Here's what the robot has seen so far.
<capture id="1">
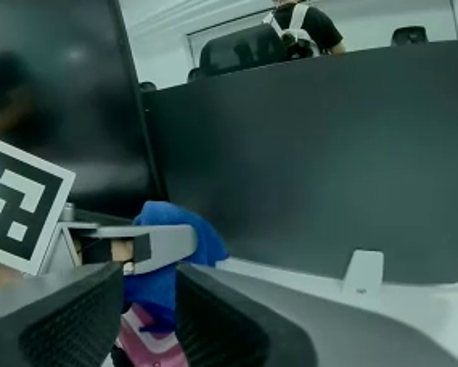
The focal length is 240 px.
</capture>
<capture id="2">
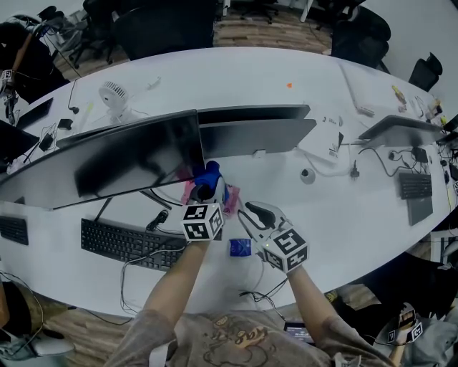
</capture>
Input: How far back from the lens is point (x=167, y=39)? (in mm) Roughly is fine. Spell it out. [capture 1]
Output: Three thousand three hundred fifty-three millimetres
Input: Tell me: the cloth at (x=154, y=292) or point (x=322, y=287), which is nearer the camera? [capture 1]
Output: The cloth at (x=154, y=292)
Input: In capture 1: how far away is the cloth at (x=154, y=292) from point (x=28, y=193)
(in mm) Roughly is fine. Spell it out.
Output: One hundred twenty-six millimetres
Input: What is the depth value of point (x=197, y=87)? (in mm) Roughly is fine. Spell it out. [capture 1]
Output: Two hundred sixty-two millimetres
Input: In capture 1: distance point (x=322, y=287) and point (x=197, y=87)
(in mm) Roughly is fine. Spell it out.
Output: Two hundred ninety-one millimetres
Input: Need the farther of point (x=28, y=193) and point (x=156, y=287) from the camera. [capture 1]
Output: Point (x=156, y=287)
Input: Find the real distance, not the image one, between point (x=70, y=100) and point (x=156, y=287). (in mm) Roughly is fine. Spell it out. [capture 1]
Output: Two hundred sixteen millimetres
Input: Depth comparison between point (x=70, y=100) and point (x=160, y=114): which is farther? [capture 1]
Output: Point (x=160, y=114)
